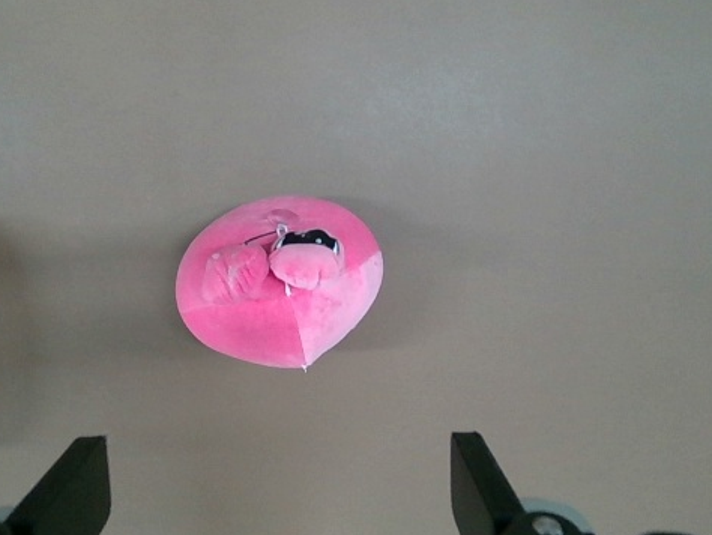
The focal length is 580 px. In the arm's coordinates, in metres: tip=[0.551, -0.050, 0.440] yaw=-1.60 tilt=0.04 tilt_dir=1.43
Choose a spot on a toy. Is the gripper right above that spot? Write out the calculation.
Toy: at (281, 280)
Going straight down, the gripper lands at: (315, 273)
Offset right in the image ≈ -0.027 m
Offset up in the image ≈ -0.008 m
Image right, in the arm's axes = (cos(yaw), sin(yaw)) = (cos(-1.60), sin(-1.60)) = (-0.029, -1.000)
Image up, in the arm's axes = (-sin(yaw), cos(yaw)) = (1.000, -0.029)
Move = offset right × image right + offset up × image up = -0.027 × (-0.029, -1.000) + (-0.008) × (1.000, -0.029) = (-0.007, 0.027) m
Goal = tip + move = (0.551, -0.050) + (-0.007, 0.027) = (0.544, -0.023) m
Distance to move = √((-0.007)² + 0.027²) = 0.028 m
Lined up (within 0.02 m)? 0.028 ≥ 0.02, so no
